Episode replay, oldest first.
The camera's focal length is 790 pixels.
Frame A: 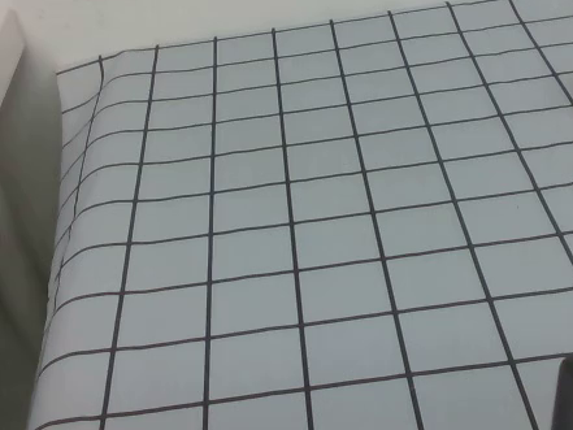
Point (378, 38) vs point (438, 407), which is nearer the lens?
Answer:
Point (438, 407).
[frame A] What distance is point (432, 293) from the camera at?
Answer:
Around 44.8 centimeters.
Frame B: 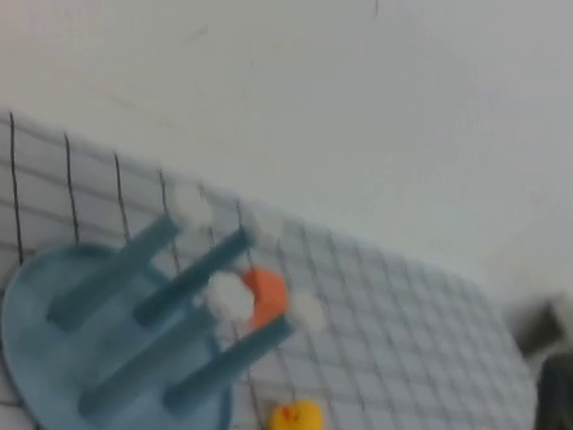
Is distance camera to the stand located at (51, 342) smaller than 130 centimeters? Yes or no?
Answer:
Yes.
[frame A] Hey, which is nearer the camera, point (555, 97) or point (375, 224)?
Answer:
Point (375, 224).
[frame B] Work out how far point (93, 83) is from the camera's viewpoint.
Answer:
Around 67.0 centimeters.
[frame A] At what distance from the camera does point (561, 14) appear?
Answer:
Around 68.6 centimeters.
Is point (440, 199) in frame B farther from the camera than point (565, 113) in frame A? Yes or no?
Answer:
Yes.
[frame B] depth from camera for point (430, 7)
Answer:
Around 68.5 centimeters.
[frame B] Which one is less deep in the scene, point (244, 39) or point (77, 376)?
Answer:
Point (77, 376).
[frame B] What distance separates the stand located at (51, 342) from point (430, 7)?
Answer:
Around 41.4 centimeters.
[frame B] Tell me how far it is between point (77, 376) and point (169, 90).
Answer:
Around 26.0 centimeters.
